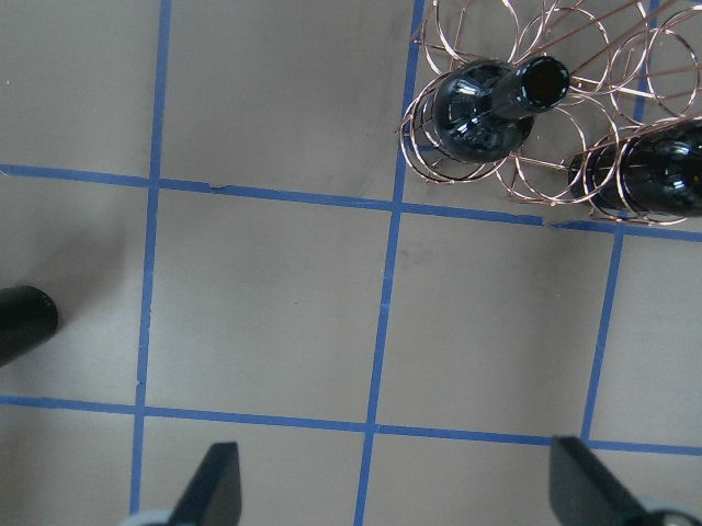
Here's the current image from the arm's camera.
> Guess how far pixel (299,236) is from the lens. Roughly is fine.
52 centimeters
> How far away from the viewer does pixel (307,397) sit? Roughly is fine.
54 centimeters
> Distance of pixel (328,282) from the lens? Roughly is fine.
53 centimeters
